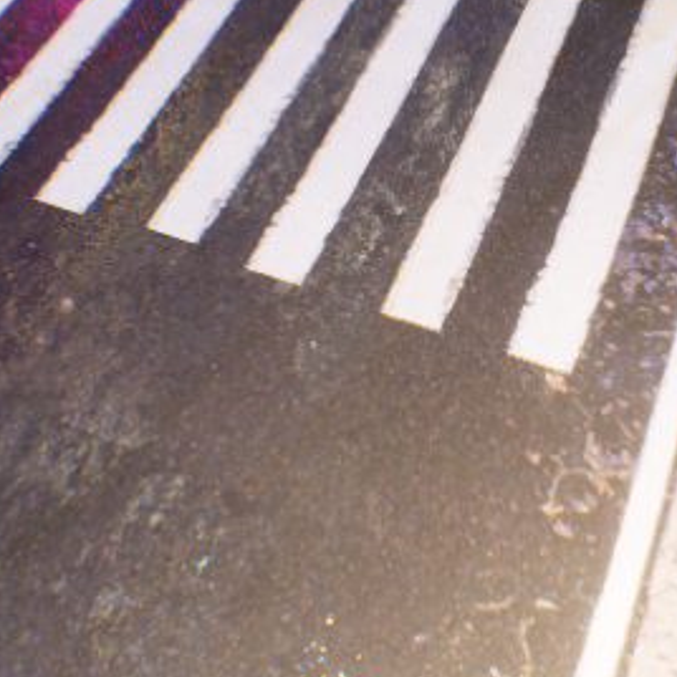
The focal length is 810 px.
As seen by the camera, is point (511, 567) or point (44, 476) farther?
point (44, 476)

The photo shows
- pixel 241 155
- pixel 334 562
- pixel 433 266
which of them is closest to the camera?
pixel 334 562

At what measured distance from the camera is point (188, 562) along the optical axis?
13.5 ft

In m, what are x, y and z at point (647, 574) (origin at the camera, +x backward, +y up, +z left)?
(-3.54, -1.05, -1.40)

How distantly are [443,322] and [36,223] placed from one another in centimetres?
253

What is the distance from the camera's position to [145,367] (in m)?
4.59

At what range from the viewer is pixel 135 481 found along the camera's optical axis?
4334 millimetres

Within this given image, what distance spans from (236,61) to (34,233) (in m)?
1.62

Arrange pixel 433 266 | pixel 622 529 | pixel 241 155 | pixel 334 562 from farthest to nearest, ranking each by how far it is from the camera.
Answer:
1. pixel 241 155
2. pixel 433 266
3. pixel 334 562
4. pixel 622 529

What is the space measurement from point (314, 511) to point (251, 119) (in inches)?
97.9

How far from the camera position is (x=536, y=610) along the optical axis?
3607mm

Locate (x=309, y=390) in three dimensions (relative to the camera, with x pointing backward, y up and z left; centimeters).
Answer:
(-430, -24, 10)

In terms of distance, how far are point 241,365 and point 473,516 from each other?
57.5 inches

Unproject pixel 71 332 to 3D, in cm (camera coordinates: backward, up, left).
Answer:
(-479, 7, 137)

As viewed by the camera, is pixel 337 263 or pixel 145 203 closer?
pixel 337 263

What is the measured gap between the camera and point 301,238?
185 inches

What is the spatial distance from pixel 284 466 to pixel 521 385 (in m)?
1.23

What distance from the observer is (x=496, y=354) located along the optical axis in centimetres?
413

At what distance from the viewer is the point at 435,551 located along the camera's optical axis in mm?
3821

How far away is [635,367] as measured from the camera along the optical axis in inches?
154

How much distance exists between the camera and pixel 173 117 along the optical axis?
17.4 ft

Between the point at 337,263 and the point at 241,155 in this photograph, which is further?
the point at 241,155

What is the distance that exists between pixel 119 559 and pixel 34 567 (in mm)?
405
